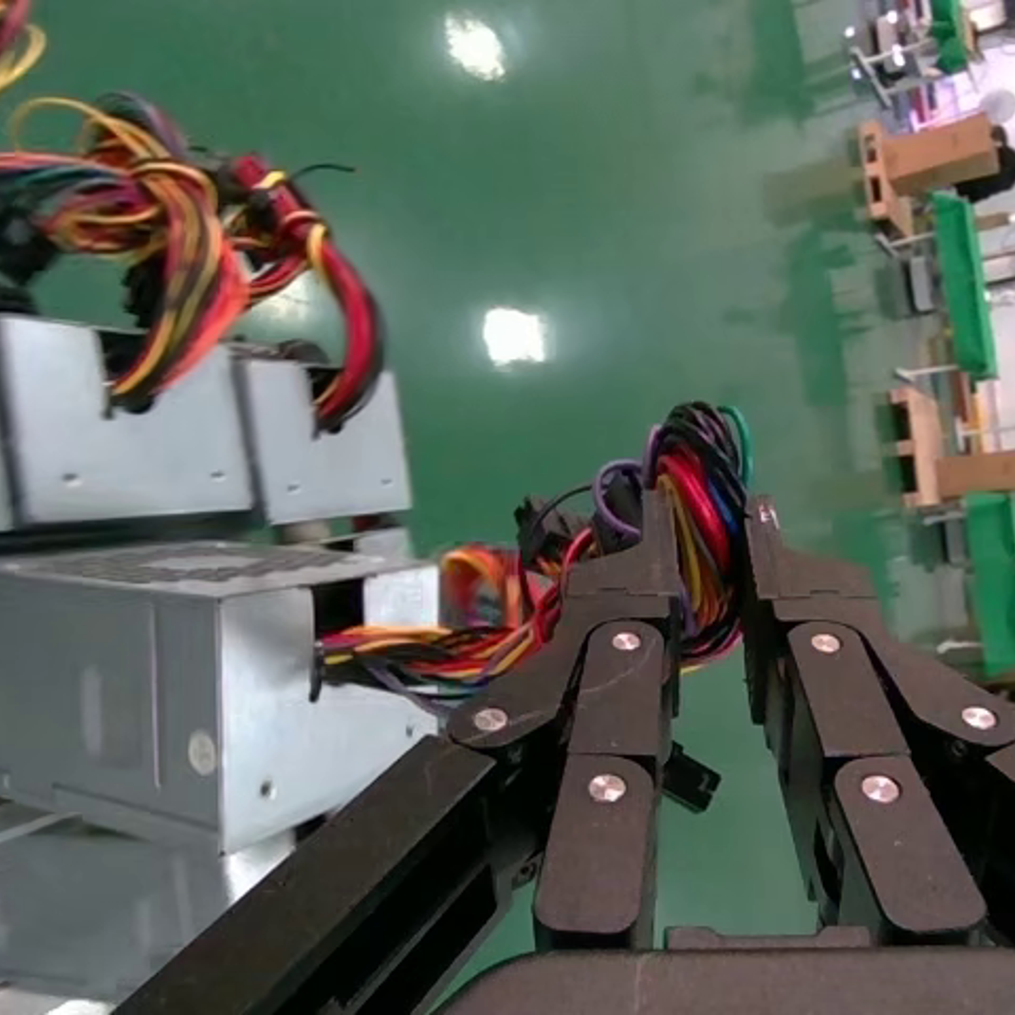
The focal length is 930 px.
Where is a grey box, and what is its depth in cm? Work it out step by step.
Location: (108, 464)
Endpoints: (6, 421), (236, 406)
Apparent size = sqrt((236 - 6)^2 + (421 - 406)^2) = 230 px
Actual size: about 7.6 cm
Depth = focal length * actual size / apparent size = 930 * 7.6 / 230 = 30.7 cm
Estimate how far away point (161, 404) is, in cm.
30.7
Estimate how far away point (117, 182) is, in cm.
31.2
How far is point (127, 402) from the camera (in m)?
0.292
